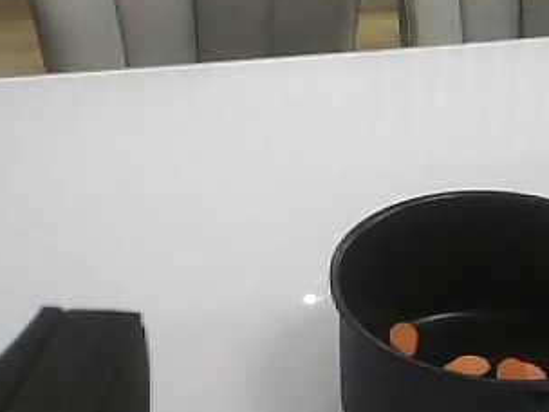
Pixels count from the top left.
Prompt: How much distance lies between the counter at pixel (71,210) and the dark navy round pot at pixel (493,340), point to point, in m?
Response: 0.347

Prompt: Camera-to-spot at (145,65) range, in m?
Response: 1.417

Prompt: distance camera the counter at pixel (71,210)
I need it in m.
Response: 0.705

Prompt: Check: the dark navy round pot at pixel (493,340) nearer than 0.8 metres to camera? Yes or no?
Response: yes

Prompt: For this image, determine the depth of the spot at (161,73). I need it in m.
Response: 0.952

